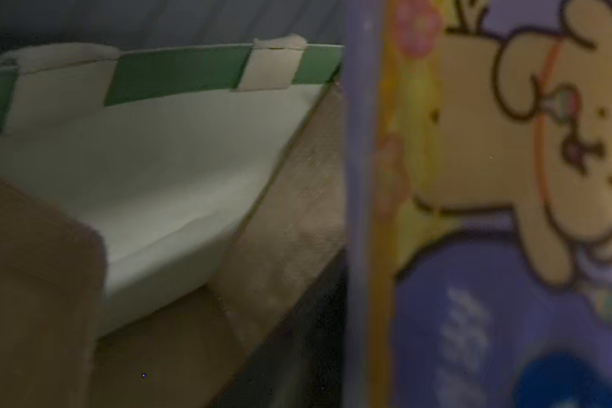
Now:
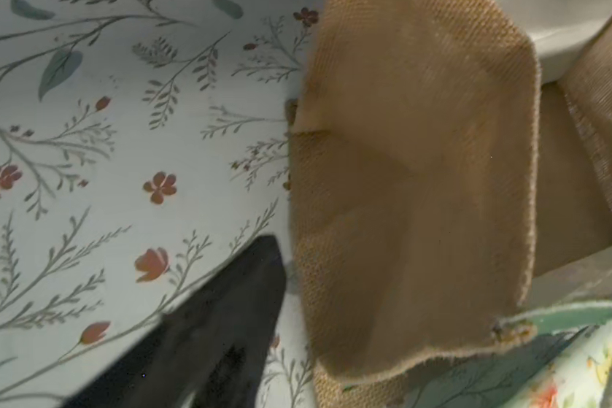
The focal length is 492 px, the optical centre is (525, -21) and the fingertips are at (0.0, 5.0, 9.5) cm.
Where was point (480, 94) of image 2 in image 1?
[30, 328]
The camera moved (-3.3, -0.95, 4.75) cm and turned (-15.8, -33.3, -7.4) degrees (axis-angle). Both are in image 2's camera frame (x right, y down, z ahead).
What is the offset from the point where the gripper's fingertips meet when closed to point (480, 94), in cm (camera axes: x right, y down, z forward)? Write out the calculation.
Match in image 1: (30, 328)
Lens distortion: small
Corrected for the turn = (30, 328) rotated by (15.8, 33.3, 7.4) degrees = (427, 62)
Parallax in x = 427 - 480 = -53 px
Pixels from centre = 427 - 525 = -98 px
Depth = (focal length * move right - pixels from centre * move ahead) / parallax = (492 * (-3.3) - (-98) * 4.75) / (-53) = (-1623.6 - (-465.5)) / (-53) = -1158.1 / (-53) = 21.9 cm
Right of the camera: about -2.0 cm
Down from the camera: about 4.8 cm
From the fingertips = (right, down, depth) - fingertips = (-2.0, 4.8, 21.9) - (0.0, 5.0, 9.5) = (-2.0, -0.2, 12.4) cm
Between the fingers? no
